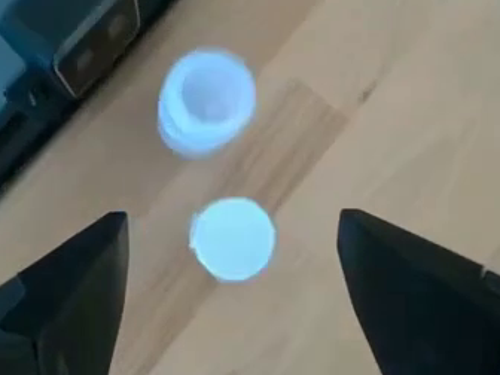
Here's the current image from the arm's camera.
<question>What's the minimum gripper opening that fits around the white cap seen at column 231, row 229? (Unit: inches) Round it.</question>
<answer>1 inch.</answer>
<question>From the camera, how far is the white cap seen at column 231, row 229?
[a] 49 inches
[b] 6 inches
[c] 25 inches
[d] 12 inches</question>
<answer>[b] 6 inches</answer>
